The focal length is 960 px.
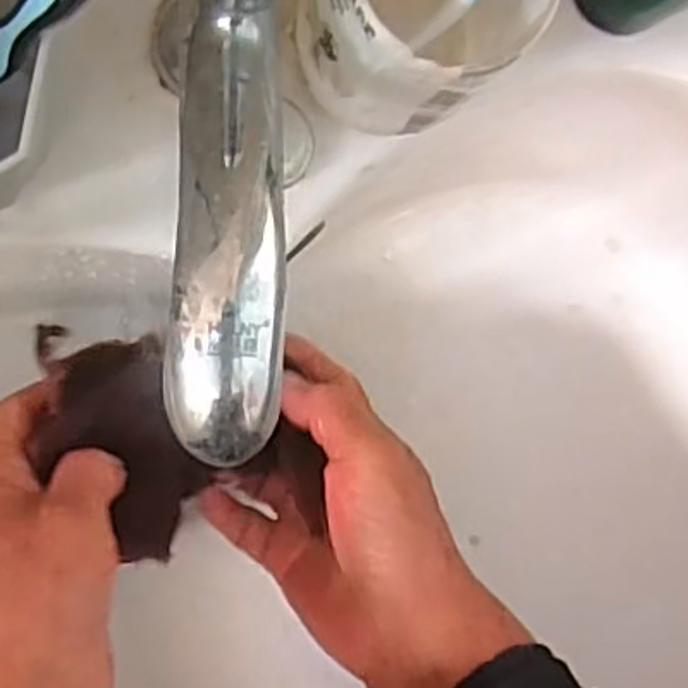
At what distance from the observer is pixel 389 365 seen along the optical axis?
1.711 feet

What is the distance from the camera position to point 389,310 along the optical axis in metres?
0.518

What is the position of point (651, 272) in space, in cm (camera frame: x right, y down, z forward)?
(15.3, -3.6, 49.4)

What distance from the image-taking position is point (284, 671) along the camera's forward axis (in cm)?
48.1

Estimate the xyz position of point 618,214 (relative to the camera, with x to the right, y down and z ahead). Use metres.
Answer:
(0.138, -0.066, 0.497)

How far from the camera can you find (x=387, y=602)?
0.377 meters

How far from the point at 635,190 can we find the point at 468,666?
0.795 ft

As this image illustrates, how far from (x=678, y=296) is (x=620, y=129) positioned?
9.9cm

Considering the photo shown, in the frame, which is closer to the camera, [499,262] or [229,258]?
[229,258]

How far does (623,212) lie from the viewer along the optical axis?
0.495m

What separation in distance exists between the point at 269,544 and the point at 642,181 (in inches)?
9.66

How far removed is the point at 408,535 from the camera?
0.374m

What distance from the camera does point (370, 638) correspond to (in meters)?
0.383

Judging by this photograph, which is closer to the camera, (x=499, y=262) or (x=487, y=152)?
(x=487, y=152)

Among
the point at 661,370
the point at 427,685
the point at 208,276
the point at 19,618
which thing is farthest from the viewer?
the point at 661,370

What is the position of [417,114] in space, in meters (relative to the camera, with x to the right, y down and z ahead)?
(0.025, -0.079, 0.328)

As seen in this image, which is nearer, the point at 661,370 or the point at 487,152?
the point at 487,152

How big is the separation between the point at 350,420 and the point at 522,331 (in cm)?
15.6

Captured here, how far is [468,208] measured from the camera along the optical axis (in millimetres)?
510

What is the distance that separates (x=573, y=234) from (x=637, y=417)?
99 mm

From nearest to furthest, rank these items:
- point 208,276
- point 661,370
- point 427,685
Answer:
point 208,276 < point 427,685 < point 661,370

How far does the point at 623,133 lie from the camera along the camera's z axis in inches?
17.22
